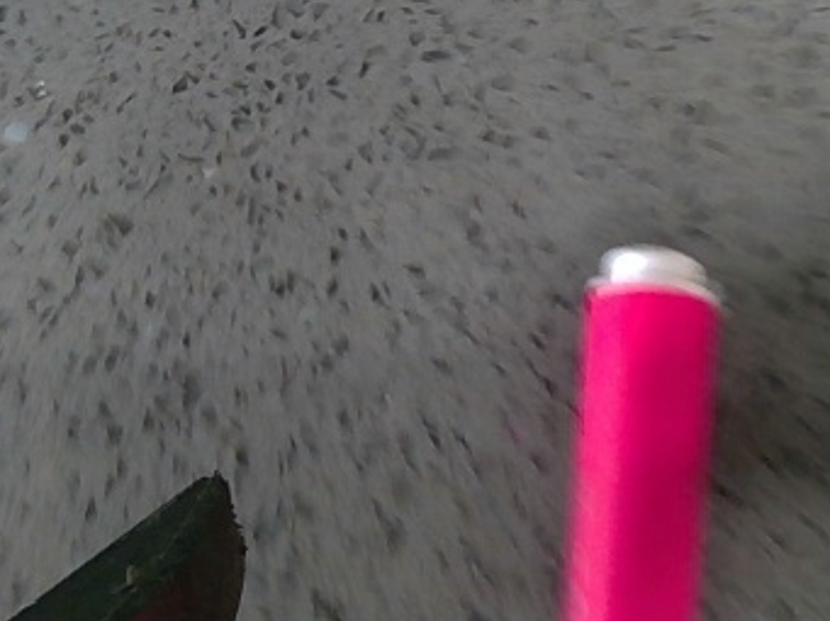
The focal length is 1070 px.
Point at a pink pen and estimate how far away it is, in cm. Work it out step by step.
Pixel: (629, 532)
Opposite edges: (567, 544), (701, 554)
Span in pixels = √((701 − 567)² + (554 − 544)²) = 134 px
Real span ≈ 1.6 cm
Distance = focal length × real span / span in pixels = 1070 × 1.6 / 134 = 12.8 cm
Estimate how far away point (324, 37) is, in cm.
16.2
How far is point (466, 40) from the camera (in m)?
0.157
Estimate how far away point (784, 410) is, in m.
0.137
